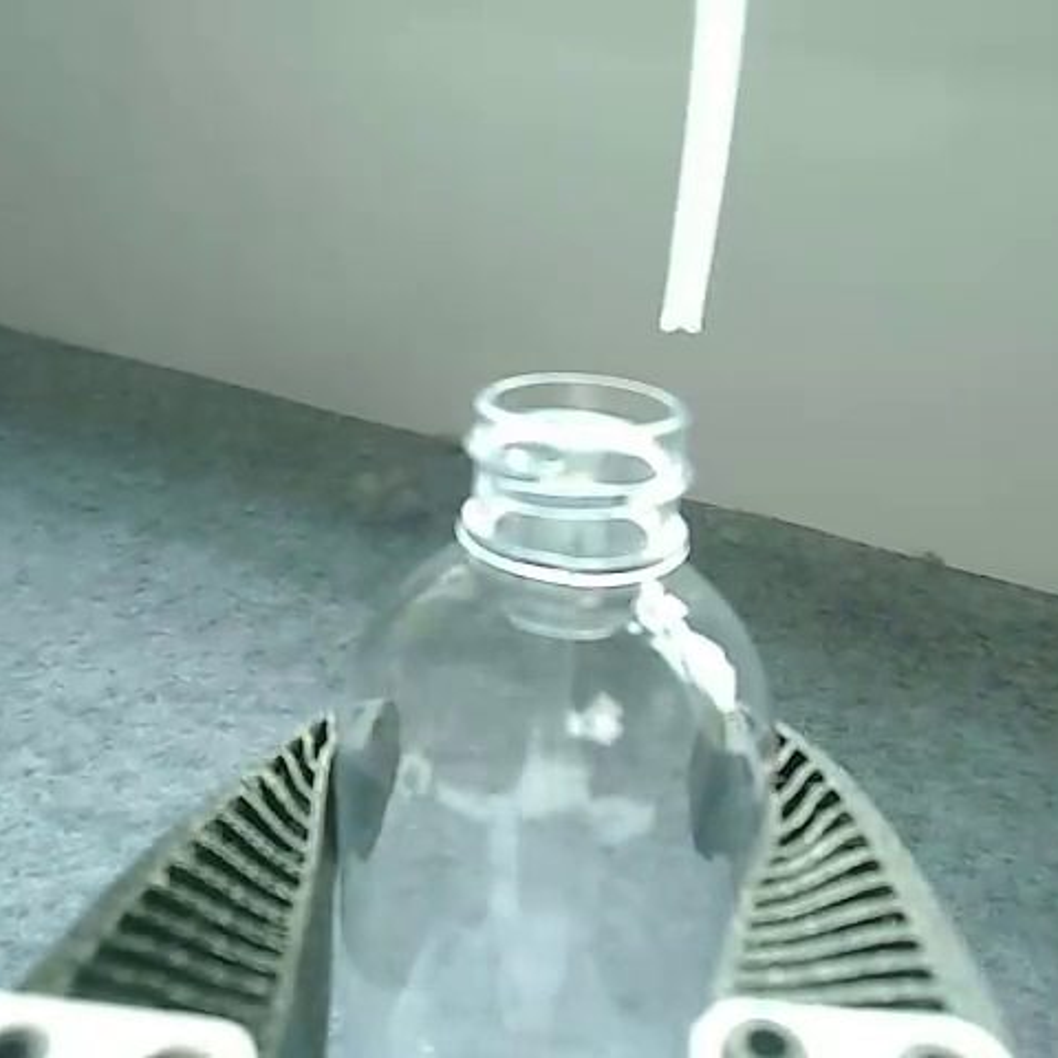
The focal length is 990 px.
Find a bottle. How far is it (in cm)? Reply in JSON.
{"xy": [558, 737], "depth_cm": 9.6}
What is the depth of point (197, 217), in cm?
54.7
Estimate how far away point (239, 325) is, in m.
0.57
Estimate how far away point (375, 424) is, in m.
0.55
